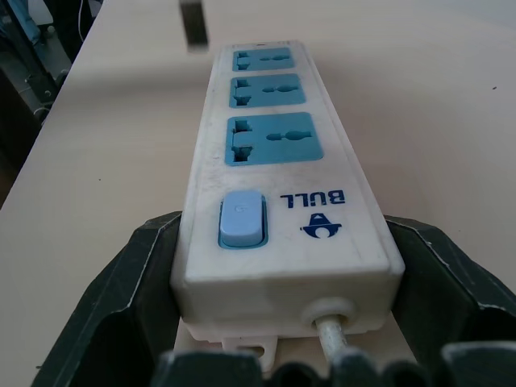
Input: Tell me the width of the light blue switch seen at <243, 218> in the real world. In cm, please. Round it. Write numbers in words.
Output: one centimetre
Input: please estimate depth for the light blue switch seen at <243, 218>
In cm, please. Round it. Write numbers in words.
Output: eight centimetres
